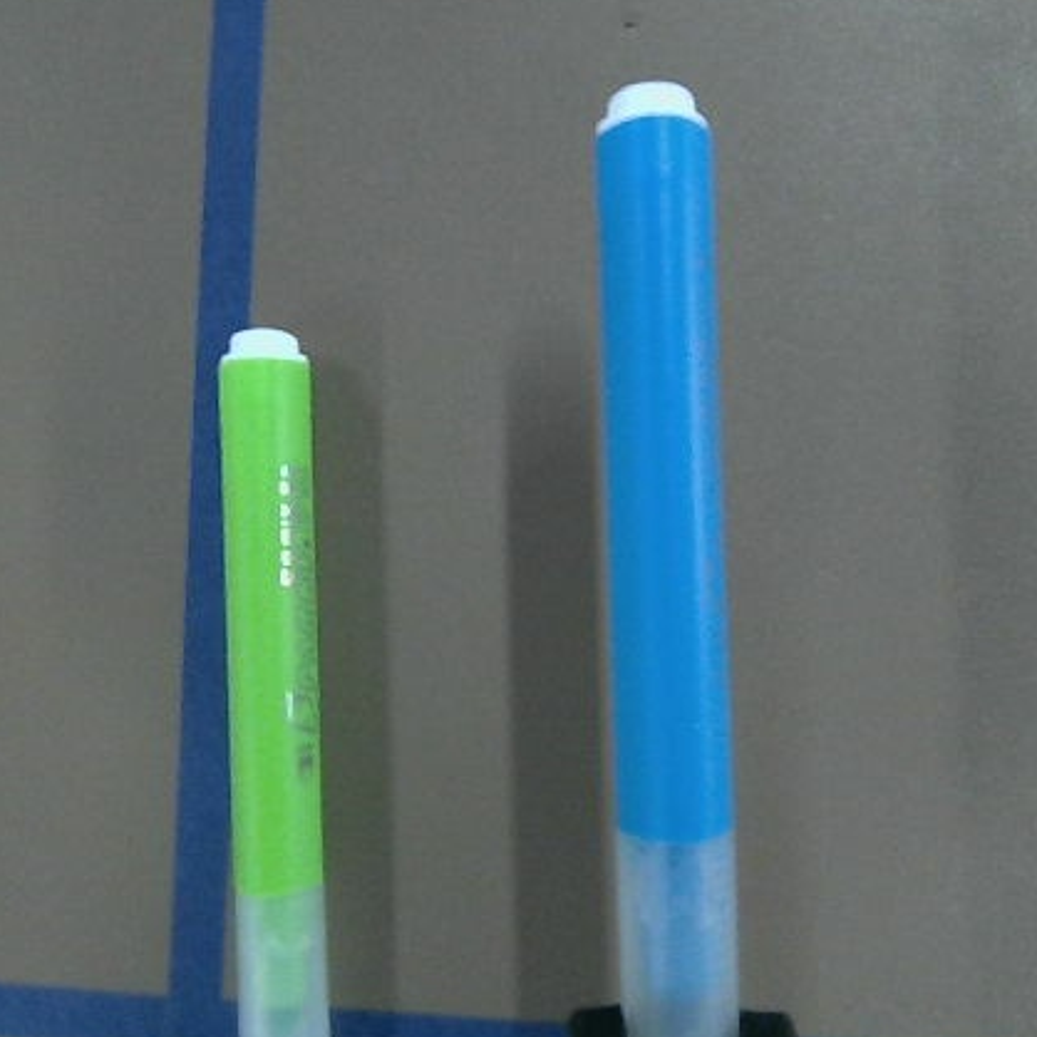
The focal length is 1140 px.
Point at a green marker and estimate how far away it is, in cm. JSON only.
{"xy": [264, 373], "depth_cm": 19.9}
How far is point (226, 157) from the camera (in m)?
0.217
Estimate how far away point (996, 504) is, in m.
0.203
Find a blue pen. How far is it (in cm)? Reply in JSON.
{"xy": [656, 142], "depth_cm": 14.5}
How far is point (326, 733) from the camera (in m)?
0.208
